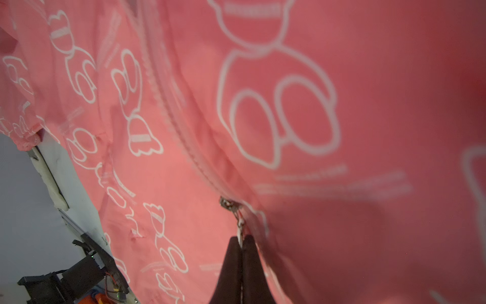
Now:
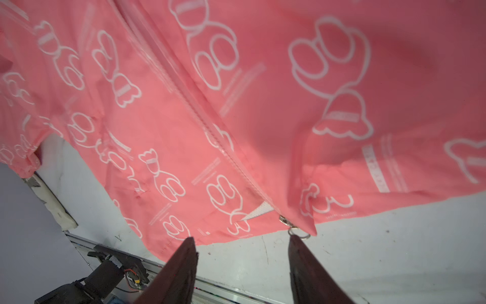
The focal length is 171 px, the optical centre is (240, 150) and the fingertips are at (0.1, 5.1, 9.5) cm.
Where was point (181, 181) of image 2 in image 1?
[185, 258]
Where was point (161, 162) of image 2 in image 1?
[167, 227]
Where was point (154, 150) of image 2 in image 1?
[163, 210]
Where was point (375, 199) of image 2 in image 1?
out of view
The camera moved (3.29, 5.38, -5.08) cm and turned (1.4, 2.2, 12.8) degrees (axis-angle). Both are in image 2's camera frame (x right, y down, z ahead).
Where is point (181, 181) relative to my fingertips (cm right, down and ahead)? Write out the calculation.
Same point in image 1: (185, 258)
Lens distortion: small
Corrected for the turn = (185, 258) rotated by (-1.4, -2.2, -12.8) degrees = (203, 276)
Disparity in y = 276 − 181 = 95 px
Pixels from centre = 276 − 150 = 126 px
Depth = (focal length × move down − pixels from centre × move ahead) ÷ disparity = (171 × 5.38 − 126 × (-5.08)) ÷ 95 = (919.98 − (-640.08)) ÷ 95 = 1560.06 ÷ 95 = 16.4 cm
Right of the camera ≈ -5.7 cm
Down from the camera ≈ 2.8 cm
Offset = (right, down, depth) − fingertips = (-5.7, 2.8, 16.4) − (0.1, 5.1, 9.5) = (-5.8, -2.3, 6.9) cm
Would closing now pinch that exact spot? no
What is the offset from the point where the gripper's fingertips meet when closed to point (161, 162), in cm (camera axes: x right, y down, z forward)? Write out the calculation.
Same point in image 1: (167, 227)
Lens distortion: small
Corrected for the turn = (167, 227) rotated by (-1.4, -2.2, -12.8) degrees = (178, 249)
Disparity in y = 249 − 162 = 87 px
Pixels from centre = 249 − 150 = 99 px
Depth = (focal length × move down − pixels from centre × move ahead) ÷ disparity = (171 × 5.38 − 99 × (-5.08)) ÷ 87 = (919.98 − (-502.92)) ÷ 87 = 1422.9 ÷ 87 = 16.4 cm
Right of the camera ≈ -7.6 cm
Down from the camera ≈ 1.0 cm
Offset = (right, down, depth) − fingertips = (-7.6, 1.0, 16.4) − (0.1, 5.1, 9.5) = (-7.7, -4.1, 6.9) cm
Would closing now pinch that exact spot? no
